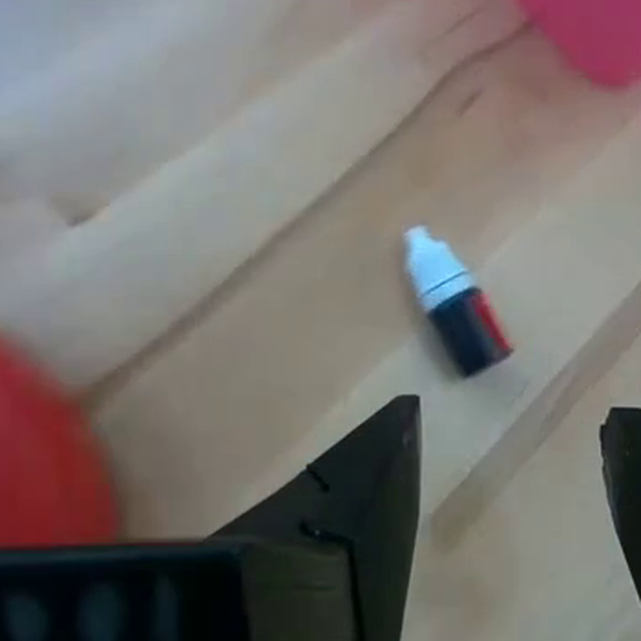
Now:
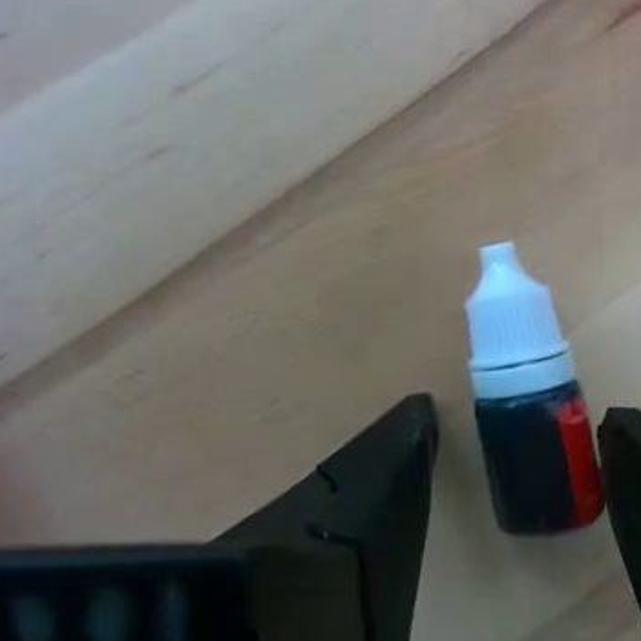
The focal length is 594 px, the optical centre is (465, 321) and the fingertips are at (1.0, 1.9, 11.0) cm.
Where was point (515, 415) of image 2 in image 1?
[448, 310]
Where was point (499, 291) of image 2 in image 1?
[423, 248]
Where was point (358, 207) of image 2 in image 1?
[336, 223]
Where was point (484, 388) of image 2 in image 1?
[429, 303]
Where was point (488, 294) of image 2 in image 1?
[417, 252]
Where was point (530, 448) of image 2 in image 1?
[460, 322]
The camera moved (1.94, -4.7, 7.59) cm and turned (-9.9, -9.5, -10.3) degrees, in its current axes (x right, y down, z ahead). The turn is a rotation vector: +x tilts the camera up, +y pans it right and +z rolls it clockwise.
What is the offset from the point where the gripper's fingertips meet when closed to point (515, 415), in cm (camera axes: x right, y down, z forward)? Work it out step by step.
In image 1: (448, 310)
Lens distortion: small
Corrected for the turn = (448, 310) rotated by (9.9, 9.5, 10.3) degrees = (559, 212)
Shift in y = 212 - 415 = -203 px
Pixels from centre = 212 - 321 = -109 px
Depth = (focal length × move down - pixels from centre × move ahead) / shift = (594 × (-4.7) - (-109) × 7.59) / (-203) = (-2791.8 - (-827.31)) / (-203) = -1964.49 / (-203) = 9.7 cm
Right of the camera = (x - centre x) × depth / focal length = (515 - 465) × 9.7 / 594 = 0.8 cm
Down from the camera = (y - centre y) × depth / focal length = (415 - 321) × 9.7 / 594 = 1.5 cm
Offset = (right, down, depth) - fingertips = (0.8, 1.5, 9.7) - (1.0, 1.9, 11.0) = (-0.2, -0.4, -1.3) cm
Is that point where the fingertips would close? yes
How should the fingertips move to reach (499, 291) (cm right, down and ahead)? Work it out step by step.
In image 1: (423, 248)
Lens distortion: small
Corrected for the turn = (423, 248) rotated by (9.9, 9.5, 10.3) degrees = (546, 143)
Shift in y = 143 - 291 = -148 px
Pixels from centre = 143 - 321 = -178 px
Depth = (focal length × move down - pixels from centre × move ahead) / shift = (594 × (-4.7) - (-178) × 7.59) / (-148) = (-2791.8 - (-1351.02)) / (-148) = -1440.78 / (-148) = 9.7 cm
Right of the camera = (x - centre x) × depth / focal length = (499 - 465) × 9.7 / 594 = 0.6 cm
Down from the camera = (y - centre y) × depth / focal length = (291 - 321) × 9.7 / 594 = -0.5 cm
Offset = (right, down, depth) - fingertips = (0.6, -0.5, 9.7) - (1.0, 1.9, 11.0) = (-0.4, -2.4, -1.3) cm
Is that point where the fingertips would close? no
